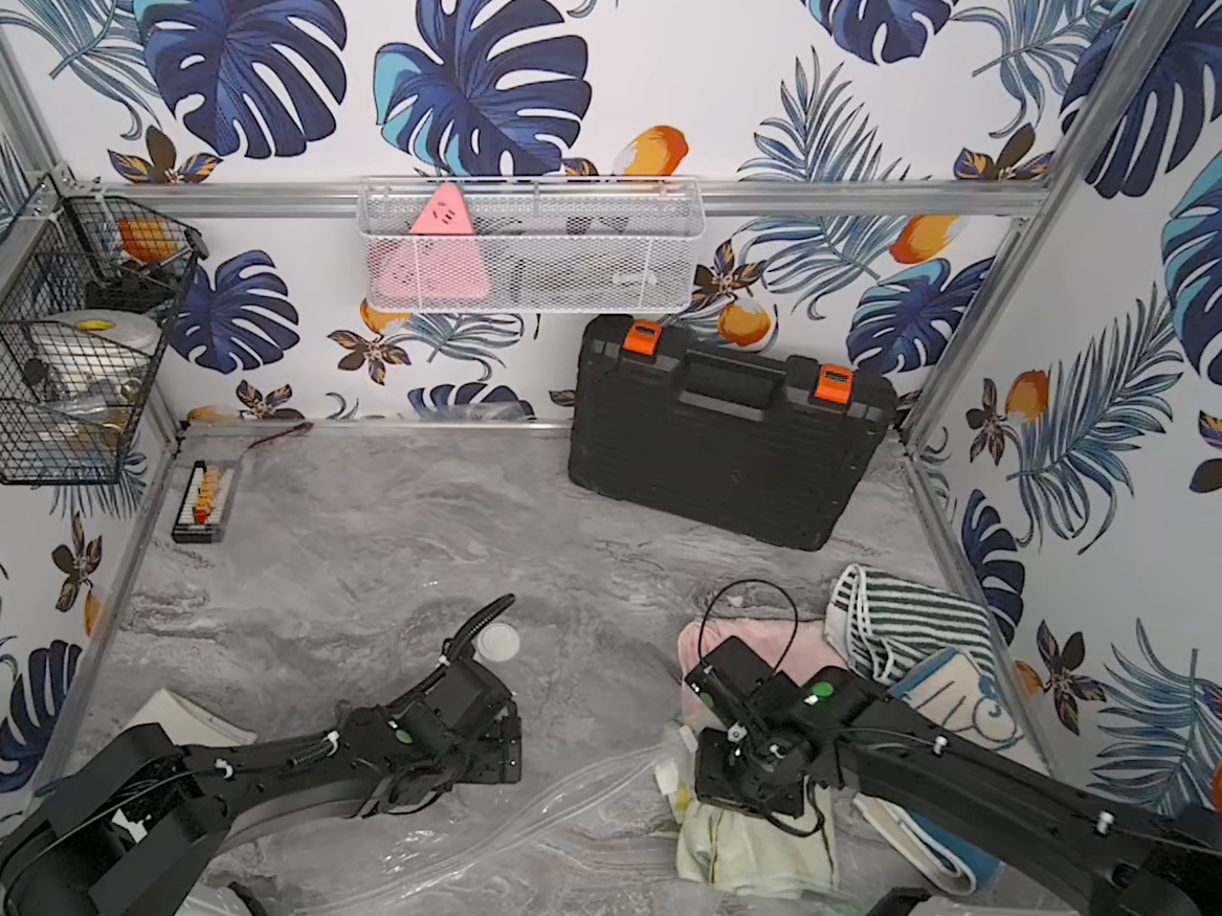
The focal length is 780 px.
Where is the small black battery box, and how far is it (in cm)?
(202, 509), 111.2 cm
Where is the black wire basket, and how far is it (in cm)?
(38, 375), 85.9 cm
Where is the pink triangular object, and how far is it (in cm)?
(442, 261), 91.1 cm
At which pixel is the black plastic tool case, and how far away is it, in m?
(782, 451), 0.936 m
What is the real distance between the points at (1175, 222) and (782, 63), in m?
0.425
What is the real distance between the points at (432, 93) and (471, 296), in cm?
22.1
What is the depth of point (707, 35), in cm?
81.9
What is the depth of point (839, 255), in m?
1.030
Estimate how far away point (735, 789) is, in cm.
73.5
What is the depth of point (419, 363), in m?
1.184
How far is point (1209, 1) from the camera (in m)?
0.754
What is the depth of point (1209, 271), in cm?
74.3
